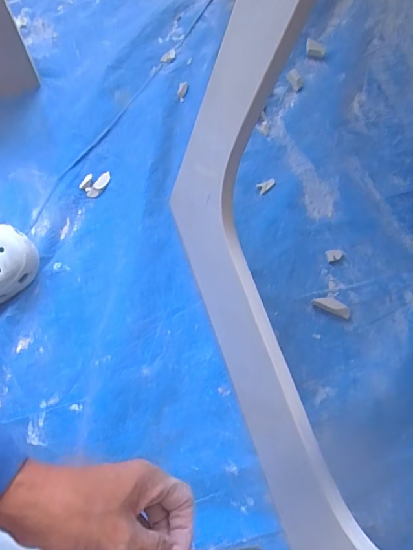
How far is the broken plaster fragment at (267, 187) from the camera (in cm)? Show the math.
Edge pixels: (257, 189), (275, 181)
Actual size ≈ 3.0 cm
Size in pixels = sqrt((275 - 257)^2 + (189 - 181)^2) = 20 px
Focal length ≈ 430 px
Distance from the camera = focal length * actual size / size in pixels = 430 * 3.0 / 20 = 64.5 cm
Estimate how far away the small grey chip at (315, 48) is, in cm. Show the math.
Edge pixels: (313, 39), (313, 58)
Actual size ≈ 3.3 cm
Size in pixels = 58 - 39 = 19 px
Distance from the camera = focal length * actual size / size in pixels = 430 * 3.3 / 19 = 74.7 cm
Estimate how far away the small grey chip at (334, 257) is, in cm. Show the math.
Edge pixels: (325, 254), (343, 254)
Actual size ≈ 2.6 cm
Size in pixels = 343 - 325 = 18 px
Distance from the camera = focal length * actual size / size in pixels = 430 * 2.6 / 18 = 62.1 cm
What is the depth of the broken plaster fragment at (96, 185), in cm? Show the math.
Edge pixels: (86, 194), (108, 171)
Actual size ≈ 4.8 cm
Size in pixels = sqrt((108 - 86)^2 + (194 - 171)^2) = 32 px
Distance from the camera = focal length * actual size / size in pixels = 430 * 4.8 / 32 = 64.5 cm
